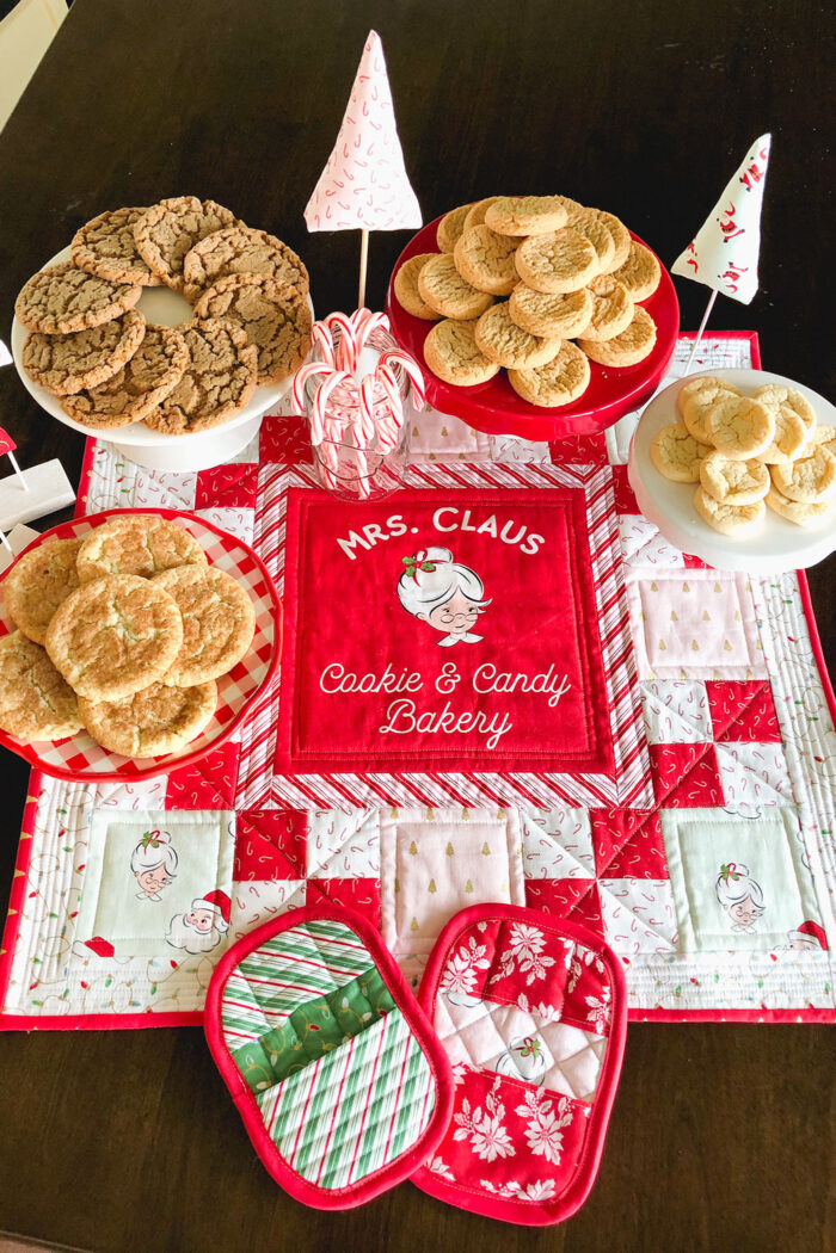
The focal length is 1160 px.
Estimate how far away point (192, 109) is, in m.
1.180
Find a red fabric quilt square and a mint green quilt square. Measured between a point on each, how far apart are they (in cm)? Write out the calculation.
Red fabric quilt square: pixel (441, 634), depth ~ 94.9 cm
Mint green quilt square: pixel (737, 877), depth ~ 87.7 cm
Difference in the image plane ~ 28.8 cm
Depth difference = 94.9 - 87.7 = 7.2 cm
Distance = sqrt(difference in the image plane**2 + depth difference**2) = sqrt(28.8**2 + 7.2**2) = 29.7 cm
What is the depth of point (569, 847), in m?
0.884
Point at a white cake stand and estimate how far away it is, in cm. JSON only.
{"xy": [142, 433], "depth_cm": 89.1}
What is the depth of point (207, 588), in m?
0.872
